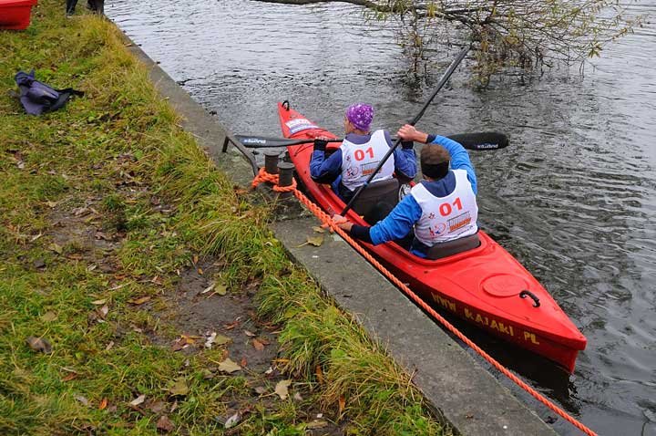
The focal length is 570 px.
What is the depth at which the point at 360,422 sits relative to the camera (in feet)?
10.3

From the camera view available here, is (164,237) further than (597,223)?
No

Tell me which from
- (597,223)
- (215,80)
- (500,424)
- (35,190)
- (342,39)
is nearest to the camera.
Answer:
(500,424)

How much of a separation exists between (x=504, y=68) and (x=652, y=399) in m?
9.77

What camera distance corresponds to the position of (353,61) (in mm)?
13367

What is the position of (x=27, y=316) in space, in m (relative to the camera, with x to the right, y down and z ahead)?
(-1.99, 0.65, 3.75)

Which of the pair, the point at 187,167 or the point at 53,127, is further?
the point at 53,127

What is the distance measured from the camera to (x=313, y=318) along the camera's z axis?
381cm

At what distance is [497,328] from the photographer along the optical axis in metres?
4.74

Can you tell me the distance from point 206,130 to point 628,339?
5.31m

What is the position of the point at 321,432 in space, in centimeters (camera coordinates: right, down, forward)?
(-4, 119, 315)

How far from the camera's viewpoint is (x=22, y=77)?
789cm

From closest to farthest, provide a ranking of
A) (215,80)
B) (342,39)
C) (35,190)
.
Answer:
(35,190) < (215,80) < (342,39)

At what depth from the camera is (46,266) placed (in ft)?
14.6

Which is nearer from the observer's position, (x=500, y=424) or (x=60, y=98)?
(x=500, y=424)

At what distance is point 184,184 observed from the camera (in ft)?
18.7

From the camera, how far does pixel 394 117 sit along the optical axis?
10.5 meters

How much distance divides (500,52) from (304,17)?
22.2 feet

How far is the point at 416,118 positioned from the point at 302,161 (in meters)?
1.62

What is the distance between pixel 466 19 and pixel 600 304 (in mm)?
7383

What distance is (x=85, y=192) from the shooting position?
578 centimetres

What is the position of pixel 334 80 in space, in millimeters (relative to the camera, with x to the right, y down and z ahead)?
(147, -2955, 12234)

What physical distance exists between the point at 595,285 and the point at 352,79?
784 centimetres
